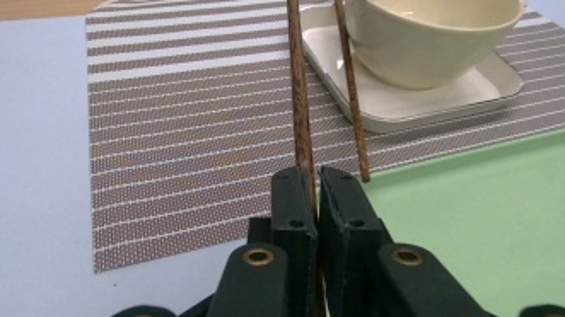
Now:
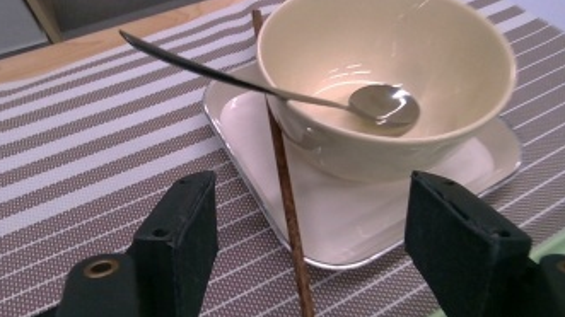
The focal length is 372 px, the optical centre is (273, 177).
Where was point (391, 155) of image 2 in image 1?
[434, 44]
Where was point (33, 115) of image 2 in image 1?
[159, 15]
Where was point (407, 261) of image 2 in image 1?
[430, 138]
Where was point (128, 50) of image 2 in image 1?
out of view
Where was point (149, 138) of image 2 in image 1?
[246, 42]
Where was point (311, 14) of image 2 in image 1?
out of view
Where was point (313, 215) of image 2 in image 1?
[365, 102]
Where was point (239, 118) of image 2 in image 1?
[315, 40]
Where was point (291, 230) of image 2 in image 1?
[353, 95]
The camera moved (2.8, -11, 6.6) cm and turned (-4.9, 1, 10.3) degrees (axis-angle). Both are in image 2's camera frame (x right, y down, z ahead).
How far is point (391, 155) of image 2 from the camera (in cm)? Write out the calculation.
Same point in image 1: (434, 44)
Lens distortion: small
Without the rotation = (434, 44) rotated by (4.9, -1, -10.3) degrees = (402, -19)
Parallax in y = -19 - 155 = -174 px
Pixels from centre = -19 - 177 = -196 px
Depth = (focal length * move down - pixels from centre * move ahead) / parallax = (372 * (-11) - (-196) * 6.6) / (-174) = (-4092 - (-1293.6)) / (-174) = -2798.4 / (-174) = 16.1 cm
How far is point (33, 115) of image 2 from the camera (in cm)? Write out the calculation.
Same point in image 1: (159, 15)
Lens distortion: small
Without the rotation = (159, 15) rotated by (4.9, -1, -10.3) degrees = (116, 0)
Parallax in y = 0 - 115 = -115 px
Pixels from centre = 0 - 177 = -177 px
Depth = (focal length * move down - pixels from centre * move ahead) / parallax = (372 * (-11) - (-177) * 6.6) / (-115) = (-4092 - (-1168.2)) / (-115) = -2923.8 / (-115) = 25.4 cm
